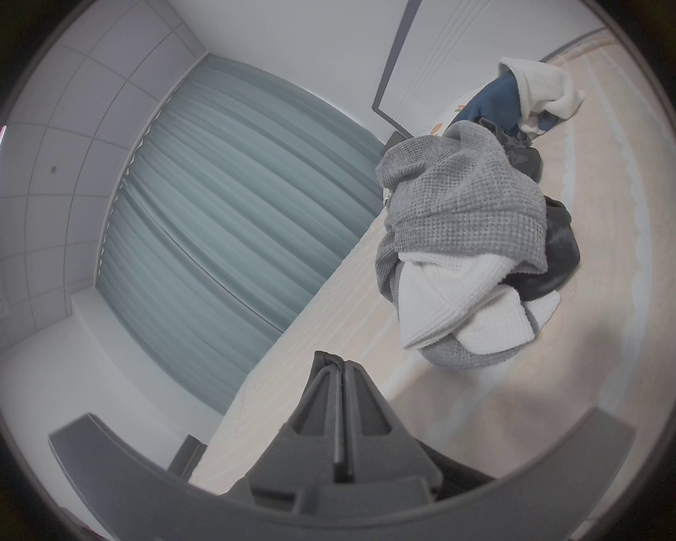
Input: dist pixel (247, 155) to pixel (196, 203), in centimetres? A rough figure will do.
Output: About 57 centimetres, straight-line.
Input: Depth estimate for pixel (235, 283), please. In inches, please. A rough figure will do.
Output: 53 inches from the camera.
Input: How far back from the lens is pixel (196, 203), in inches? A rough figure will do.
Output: Maybe 48 inches.
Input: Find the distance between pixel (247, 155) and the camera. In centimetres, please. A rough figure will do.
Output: 119 centimetres.
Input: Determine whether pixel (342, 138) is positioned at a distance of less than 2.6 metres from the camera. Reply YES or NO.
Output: YES
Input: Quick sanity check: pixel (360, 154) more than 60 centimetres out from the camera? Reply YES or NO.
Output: YES
